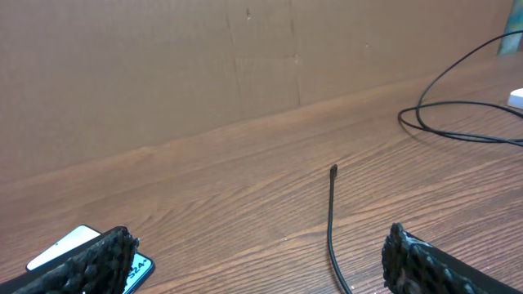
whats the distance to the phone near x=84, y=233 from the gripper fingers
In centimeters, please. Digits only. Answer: 36.3
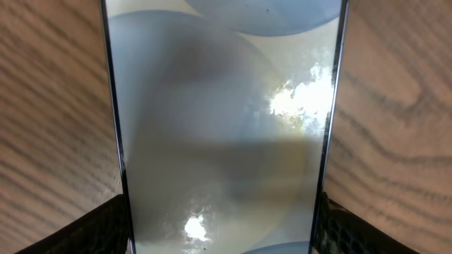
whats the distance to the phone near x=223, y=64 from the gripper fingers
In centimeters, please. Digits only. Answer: 5.8
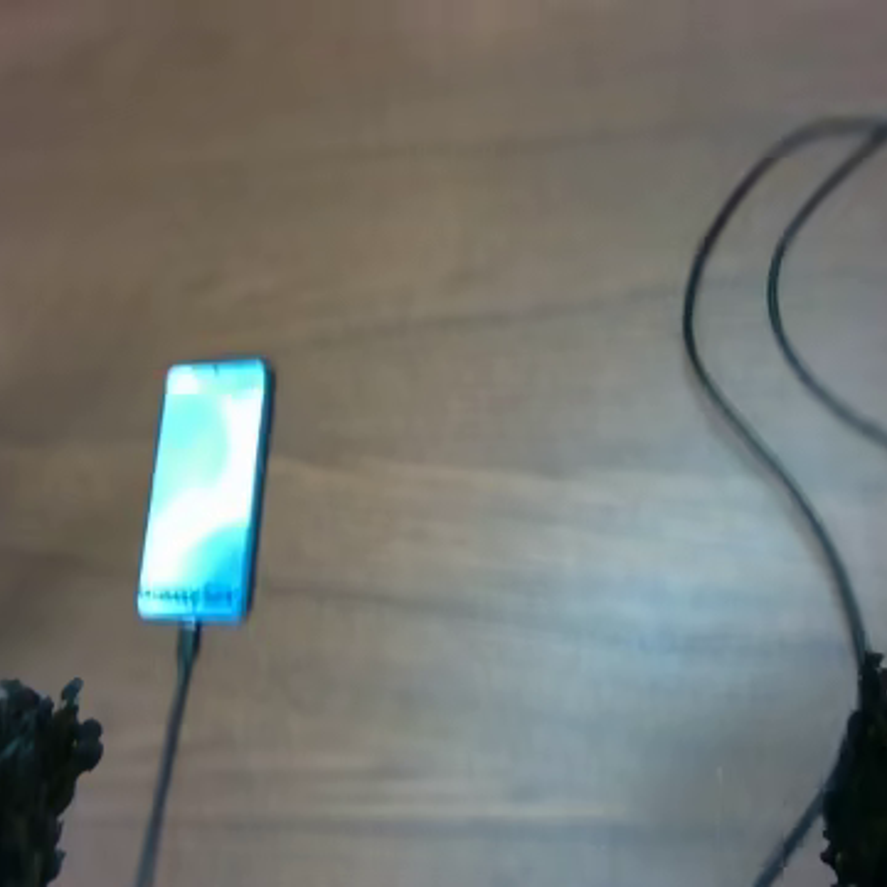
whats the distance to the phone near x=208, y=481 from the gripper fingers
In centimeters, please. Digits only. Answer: 42.1
